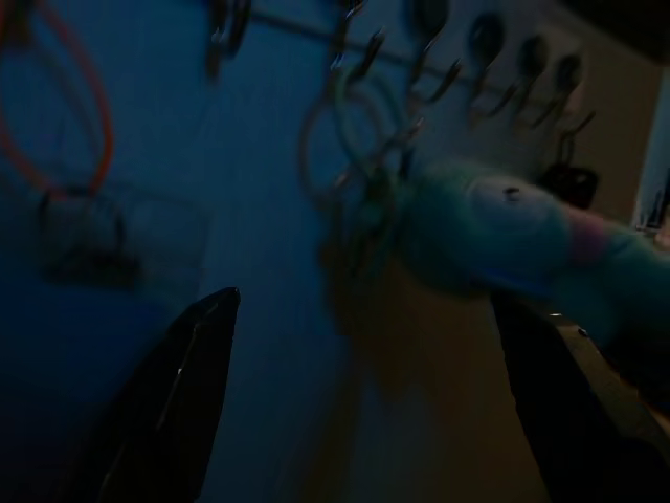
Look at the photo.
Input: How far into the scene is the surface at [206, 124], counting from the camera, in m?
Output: 0.132 m.
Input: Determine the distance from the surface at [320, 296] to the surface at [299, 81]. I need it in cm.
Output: 8.2 cm.
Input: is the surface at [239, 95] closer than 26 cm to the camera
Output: Yes.
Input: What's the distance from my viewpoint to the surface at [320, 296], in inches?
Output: 6.9 in.
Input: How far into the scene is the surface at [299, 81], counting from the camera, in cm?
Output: 15.0 cm.
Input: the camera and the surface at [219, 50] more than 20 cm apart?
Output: No.
